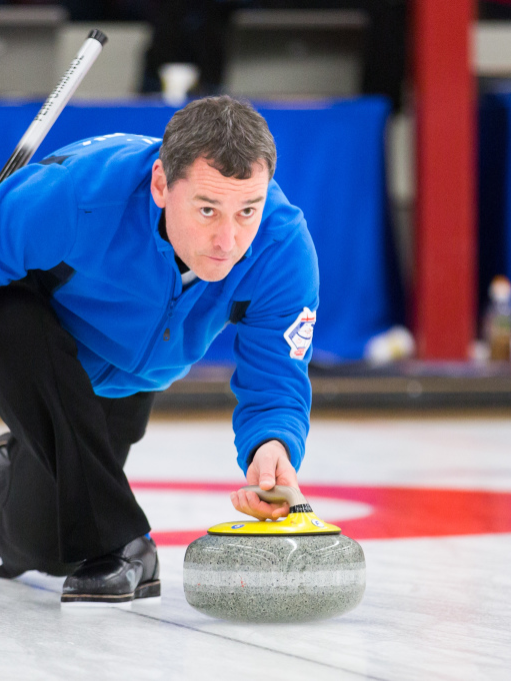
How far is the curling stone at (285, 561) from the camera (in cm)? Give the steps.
Edges: (183, 561), (365, 561)
Real size ≈ 28.6 cm
Size in the image = 365 - 183 = 182 px
Focal length ≈ 8640 px
Distance = focal length * real size / size in the image = 8640 * 28.6 / 182 = 1357.7 cm
